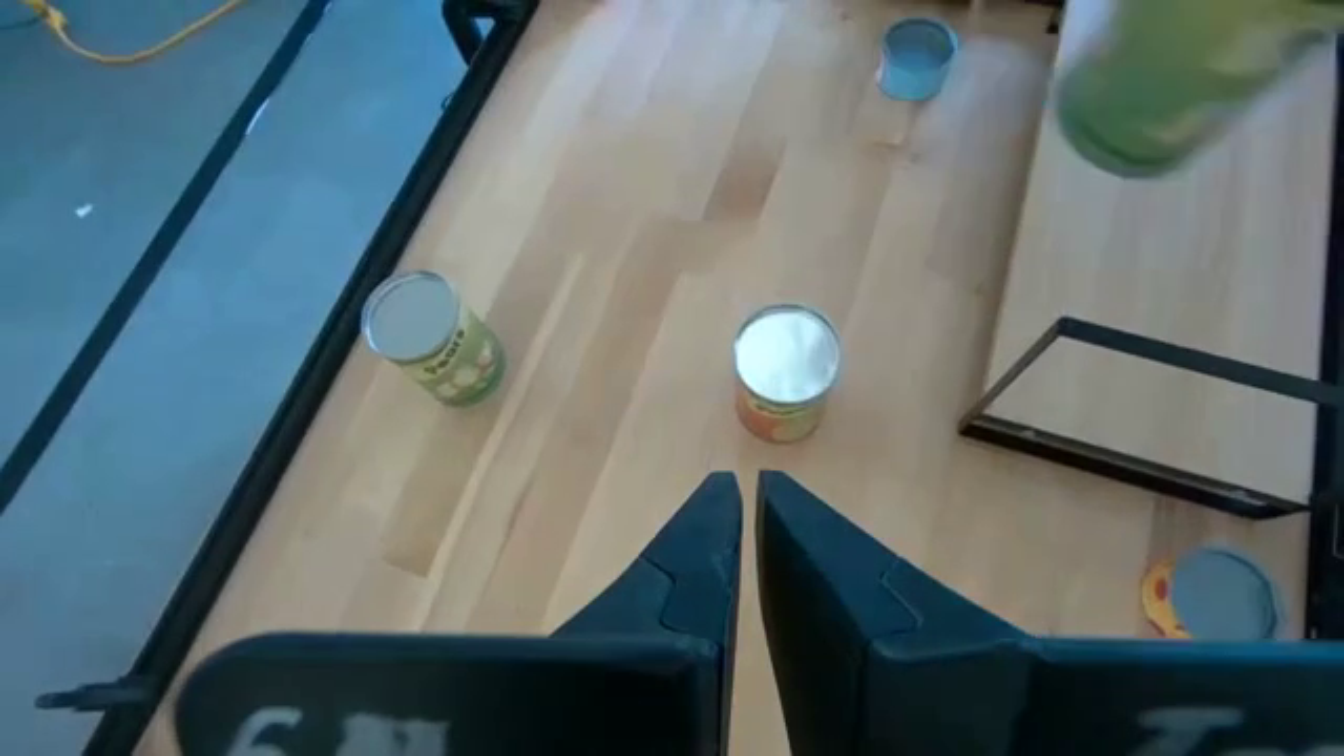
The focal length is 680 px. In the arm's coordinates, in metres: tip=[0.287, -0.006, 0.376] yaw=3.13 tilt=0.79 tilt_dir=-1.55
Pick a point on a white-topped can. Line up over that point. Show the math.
White-topped can: at (788, 376)
Where the gripper would land: (714, 653)
Offset right in the picture ≈ 0.048 m
Offset up in the picture ≈ 0.154 m
Picture right, in the arm's axes = (cos(yaw), sin(yaw)) = (cos(3.13), sin(3.13)) = (-1.000, 0.012)
Picture up, in the arm's axes = (-sin(yaw), cos(yaw)) = (-0.012, -1.000)
Move = offset right · picture right + offset up · picture up = 0.048 · (-1.000, 0.012) + 0.154 · (-0.012, -1.000) = (-0.050, -0.153) m
New position = tip + move = (0.287, -0.006) + (-0.050, -0.153) = (0.237, -0.159) m
Distance to move = √((-0.050)² + (-0.153)²) = 0.161 m
Lined up before the move (within 0.02 m)? 0.161 ≥ 0.02, so no
